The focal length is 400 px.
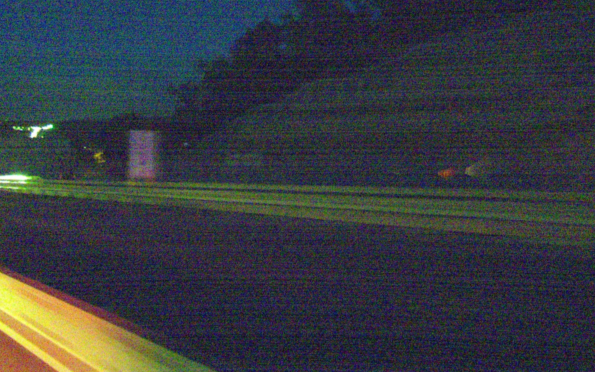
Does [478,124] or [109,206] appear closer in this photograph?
[109,206]

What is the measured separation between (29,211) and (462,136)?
41613 mm

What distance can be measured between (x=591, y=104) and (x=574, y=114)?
147cm

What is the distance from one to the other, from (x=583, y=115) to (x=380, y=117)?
1937 cm

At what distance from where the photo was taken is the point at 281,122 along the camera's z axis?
196 feet

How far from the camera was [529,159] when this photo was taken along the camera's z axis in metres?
37.9

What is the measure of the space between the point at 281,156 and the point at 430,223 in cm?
4902

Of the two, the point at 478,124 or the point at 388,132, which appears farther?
the point at 388,132

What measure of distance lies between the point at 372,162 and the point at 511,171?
51.4 ft

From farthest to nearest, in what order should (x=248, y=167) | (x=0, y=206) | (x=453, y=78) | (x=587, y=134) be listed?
(x=248, y=167) → (x=453, y=78) → (x=587, y=134) → (x=0, y=206)

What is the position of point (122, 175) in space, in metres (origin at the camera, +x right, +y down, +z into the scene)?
(-33.18, -1.90, 73.92)

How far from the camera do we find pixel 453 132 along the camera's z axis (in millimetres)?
45885

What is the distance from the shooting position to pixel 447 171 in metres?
41.6

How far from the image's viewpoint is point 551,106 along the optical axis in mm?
40915

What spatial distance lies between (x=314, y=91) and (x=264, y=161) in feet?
40.7

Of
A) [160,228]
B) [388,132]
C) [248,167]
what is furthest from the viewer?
[248,167]

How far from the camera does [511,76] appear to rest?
43034 mm

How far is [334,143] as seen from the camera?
5362 centimetres

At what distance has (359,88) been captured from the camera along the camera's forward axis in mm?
52654

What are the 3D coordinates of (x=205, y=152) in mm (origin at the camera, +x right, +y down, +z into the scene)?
(-16399, -5800, 70608)

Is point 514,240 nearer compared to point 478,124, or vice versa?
point 514,240

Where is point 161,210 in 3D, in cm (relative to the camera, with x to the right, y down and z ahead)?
(-506, 90, 1471)

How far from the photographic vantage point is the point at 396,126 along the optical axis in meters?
49.3
